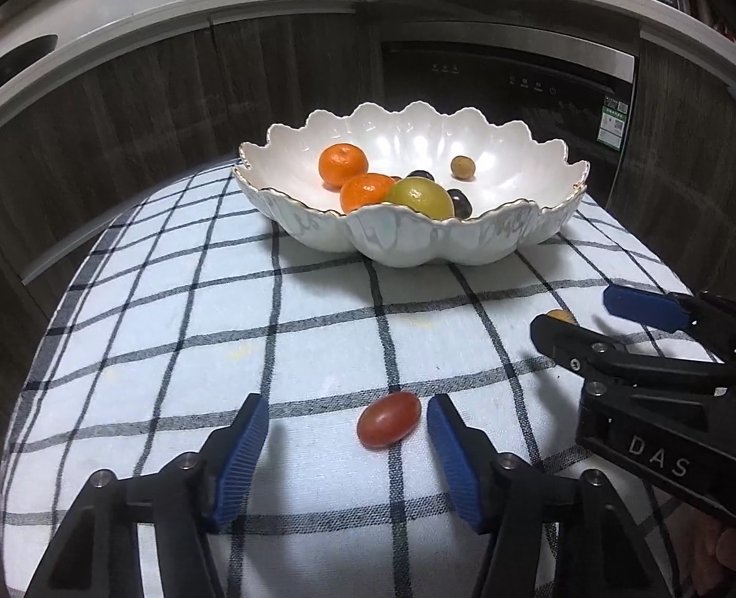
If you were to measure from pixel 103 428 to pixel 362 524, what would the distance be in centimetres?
14.6

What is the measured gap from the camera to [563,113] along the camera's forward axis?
40.9cm

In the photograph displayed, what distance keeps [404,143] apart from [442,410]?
1.040 ft

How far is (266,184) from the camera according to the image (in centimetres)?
23.5

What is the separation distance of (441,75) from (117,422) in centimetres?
76.7

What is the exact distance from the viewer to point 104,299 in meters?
0.20

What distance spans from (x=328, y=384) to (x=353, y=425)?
2.5cm

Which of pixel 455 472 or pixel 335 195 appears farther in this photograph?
pixel 335 195

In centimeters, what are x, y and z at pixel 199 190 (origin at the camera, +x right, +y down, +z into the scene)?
(-20.4, -13.7, 33.4)

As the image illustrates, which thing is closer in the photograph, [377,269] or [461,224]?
[461,224]

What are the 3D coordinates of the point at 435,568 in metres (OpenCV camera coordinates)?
(0.027, 0.097, 0.083)

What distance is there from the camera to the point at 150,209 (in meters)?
0.31

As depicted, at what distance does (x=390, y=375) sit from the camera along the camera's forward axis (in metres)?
0.15

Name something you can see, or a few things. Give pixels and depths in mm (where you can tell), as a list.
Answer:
- red cherry tomato (388, 420): 119 mm
- black oven (506, 79): 455 mm
- longan (561, 316)
- white scalloped bowl (454, 245): 156 mm
- checked cloth (247, 327): 176 mm

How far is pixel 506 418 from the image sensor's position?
129 mm

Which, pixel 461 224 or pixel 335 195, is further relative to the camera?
pixel 335 195

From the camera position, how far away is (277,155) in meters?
0.27

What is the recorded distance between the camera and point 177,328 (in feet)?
0.57
